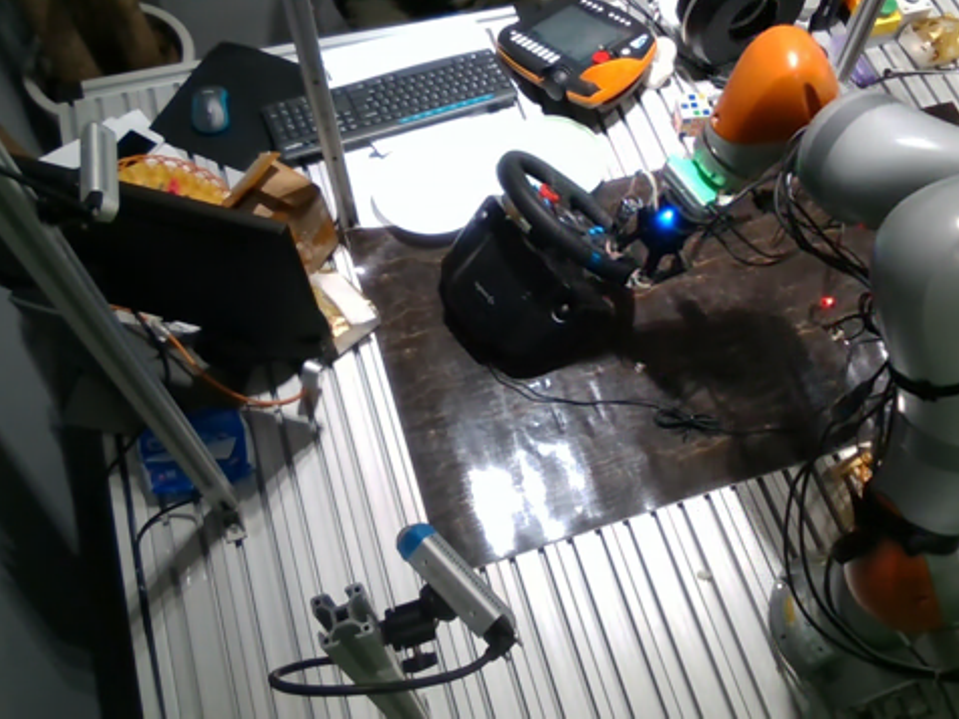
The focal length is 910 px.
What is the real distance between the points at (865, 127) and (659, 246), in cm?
42.9
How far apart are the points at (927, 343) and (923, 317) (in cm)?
3.0
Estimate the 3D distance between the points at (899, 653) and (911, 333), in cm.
52.5
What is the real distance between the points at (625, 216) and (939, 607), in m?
0.672
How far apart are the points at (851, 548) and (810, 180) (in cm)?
39.7
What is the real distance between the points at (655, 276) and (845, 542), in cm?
49.2
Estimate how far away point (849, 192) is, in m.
0.919
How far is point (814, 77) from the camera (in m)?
1.055
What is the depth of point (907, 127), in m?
0.898
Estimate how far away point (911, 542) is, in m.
0.927
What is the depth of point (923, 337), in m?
0.795
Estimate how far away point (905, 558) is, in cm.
93.3
